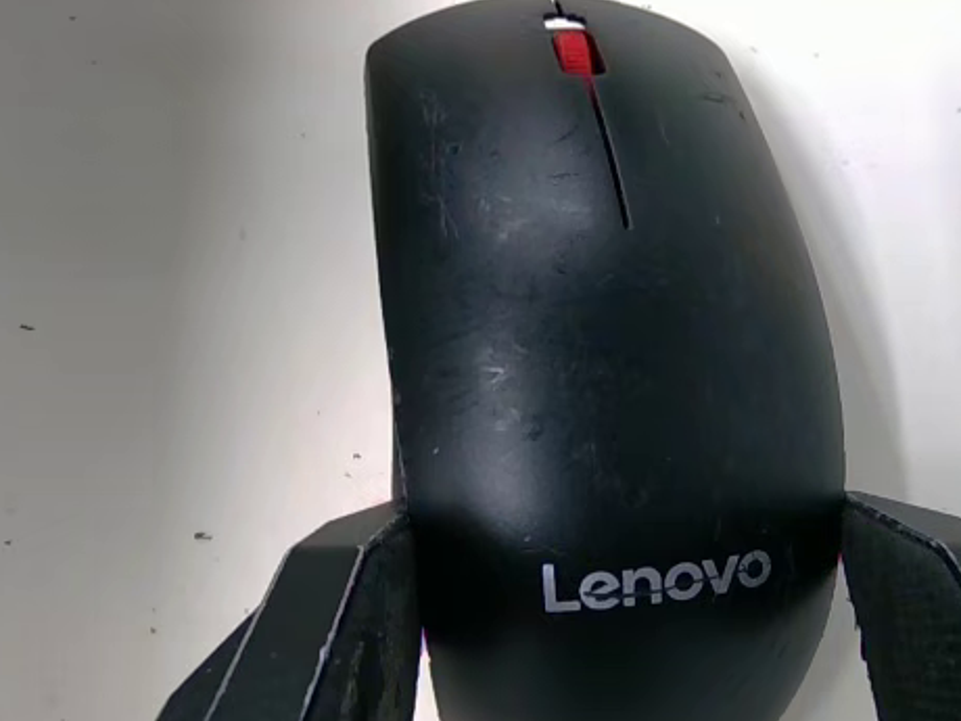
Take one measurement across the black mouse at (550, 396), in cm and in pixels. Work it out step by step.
Physical span ≈ 6.2 cm
Opposite edges: (396, 411), (835, 370)
Span in pixels = sqrt((835 - 396)^2 + (411 - 370)^2) = 441 px
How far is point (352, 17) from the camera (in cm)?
15.5
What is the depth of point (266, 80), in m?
0.152
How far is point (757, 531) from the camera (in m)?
0.097
